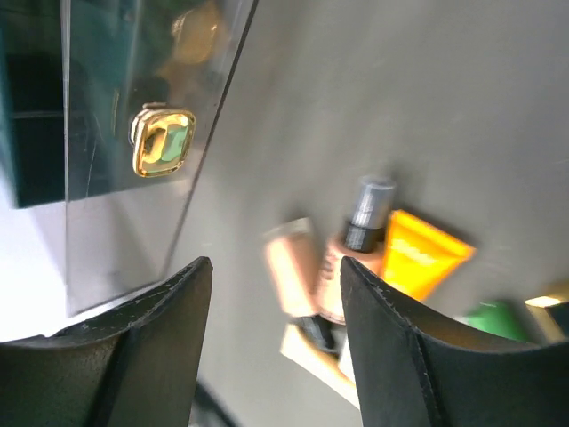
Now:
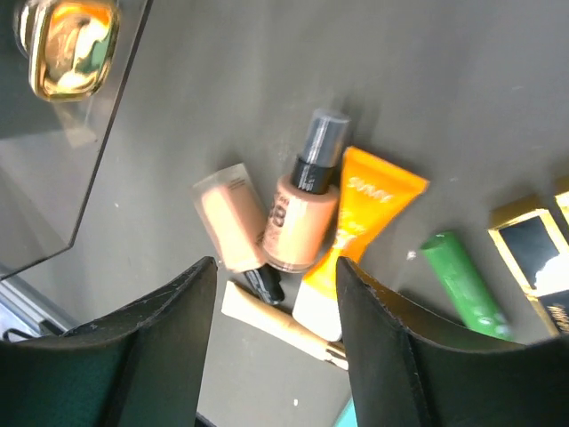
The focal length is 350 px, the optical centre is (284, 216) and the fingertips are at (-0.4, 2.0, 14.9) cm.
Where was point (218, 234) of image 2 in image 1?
[278, 280]
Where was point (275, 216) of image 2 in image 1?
[323, 270]
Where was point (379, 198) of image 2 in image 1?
[422, 261]
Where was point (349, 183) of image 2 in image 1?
[392, 245]
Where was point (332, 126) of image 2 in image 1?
[375, 193]
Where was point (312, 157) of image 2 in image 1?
[357, 219]
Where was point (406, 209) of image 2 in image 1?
[455, 273]
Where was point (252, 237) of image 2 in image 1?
[307, 287]
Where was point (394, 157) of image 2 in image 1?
[440, 223]
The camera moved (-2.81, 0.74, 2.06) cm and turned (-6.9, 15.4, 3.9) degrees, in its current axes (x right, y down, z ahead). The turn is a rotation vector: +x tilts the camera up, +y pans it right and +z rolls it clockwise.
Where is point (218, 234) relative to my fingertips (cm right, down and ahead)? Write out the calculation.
Match in image 1: (278, 280)
Lens distortion: small
Corrected for the turn = (278, 280) rotated by (6.9, -15.4, -3.9) degrees = (185, 242)
Shift in x = 185 - 218 = -33 px
Pixels from centre = 185 - 284 = -99 px
Depth = (focal length * move right - pixels from centre * move ahead) / shift = (350 * (-2.81) - (-99) * 2.06) / (-33) = (-983.5 - (-203.94)) / (-33) = -779.56 / (-33) = 23.6 cm
Right of the camera = (x - centre x) * depth / focal length = (218 - 284) * 23.6 / 350 = -4.5 cm
Down from the camera = (y - centre y) * depth / focal length = (234 - 216) * 23.6 / 350 = 1.2 cm
From the fingertips = (right, down, depth) - fingertips = (-4.5, 1.2, 23.6) - (-0.4, 2.0, 14.9) = (-4.1, -0.8, 8.7) cm
Would closing now pinch that exact spot? no
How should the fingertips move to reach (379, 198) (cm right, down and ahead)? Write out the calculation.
Match in image 1: (422, 261)
Lens distortion: small
Corrected for the turn = (422, 261) rotated by (6.9, -15.4, -3.9) degrees = (322, 211)
Shift in x = 322 - 379 = -57 px
Pixels from centre = 322 - 284 = 38 px
Depth = (focal length * move right - pixels from centre * move ahead) / shift = (350 * (-2.81) - 38 * 2.06) / (-57) = (-983.5 - 78.28) / (-57) = -1061.78 / (-57) = 18.6 cm
Right of the camera = (x - centre x) * depth / focal length = (379 - 284) * 18.6 / 350 = 5.0 cm
Down from the camera = (y - centre y) * depth / focal length = (198 - 216) * 18.6 / 350 = -1.0 cm
From the fingertips = (right, down, depth) - fingertips = (5.0, -1.0, 18.6) - (-0.4, 2.0, 14.9) = (5.4, -3.0, 3.7) cm
Would closing now pinch that exact spot? no
